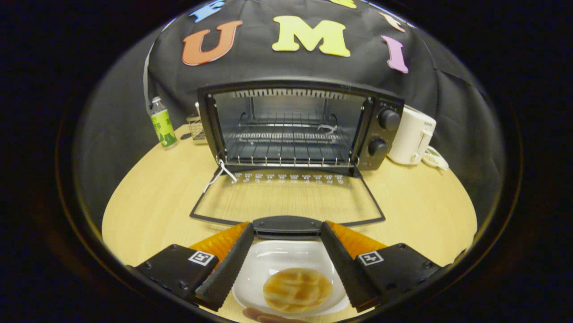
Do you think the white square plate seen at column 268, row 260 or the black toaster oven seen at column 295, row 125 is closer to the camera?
white square plate

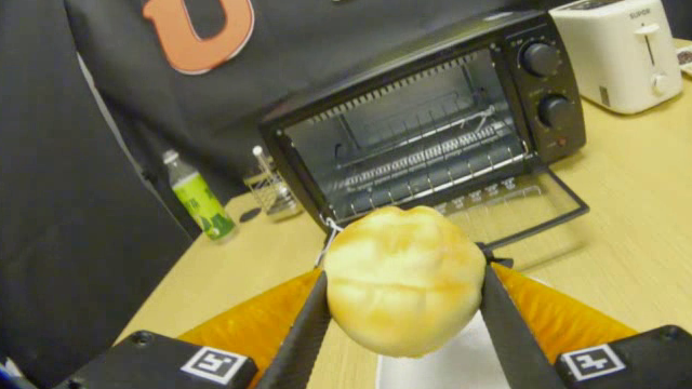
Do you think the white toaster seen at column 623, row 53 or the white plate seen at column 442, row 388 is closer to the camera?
white plate

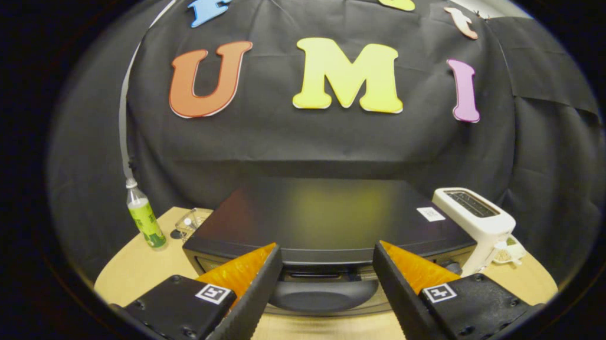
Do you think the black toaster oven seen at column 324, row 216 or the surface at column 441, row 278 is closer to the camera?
surface at column 441, row 278

